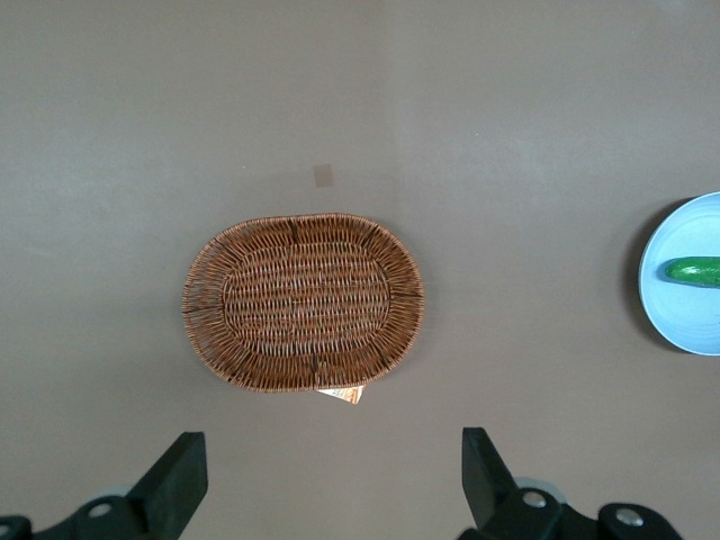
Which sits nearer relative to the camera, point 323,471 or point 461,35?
point 461,35

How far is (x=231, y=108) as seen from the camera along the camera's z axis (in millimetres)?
549

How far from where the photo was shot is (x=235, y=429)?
60.1 centimetres

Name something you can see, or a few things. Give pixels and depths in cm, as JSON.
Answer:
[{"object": "plate", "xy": [686, 321], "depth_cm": 59.3}]

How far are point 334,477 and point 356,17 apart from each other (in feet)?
2.008

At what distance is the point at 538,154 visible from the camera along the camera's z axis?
56.7 cm

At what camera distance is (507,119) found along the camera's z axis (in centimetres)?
56.0

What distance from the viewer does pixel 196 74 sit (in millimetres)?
542

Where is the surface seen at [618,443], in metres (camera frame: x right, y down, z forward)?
(0.365, 0.240, 0.620)

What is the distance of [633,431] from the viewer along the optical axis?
61.9cm

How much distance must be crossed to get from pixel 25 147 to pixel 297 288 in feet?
1.259

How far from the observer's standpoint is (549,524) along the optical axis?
0.284ft

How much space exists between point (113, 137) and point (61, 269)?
0.604 ft

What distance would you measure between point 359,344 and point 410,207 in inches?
7.60

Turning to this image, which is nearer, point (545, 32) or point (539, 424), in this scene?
point (545, 32)

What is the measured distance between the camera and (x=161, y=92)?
0.543 metres

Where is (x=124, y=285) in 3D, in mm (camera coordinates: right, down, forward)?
(-314, 12, 571)
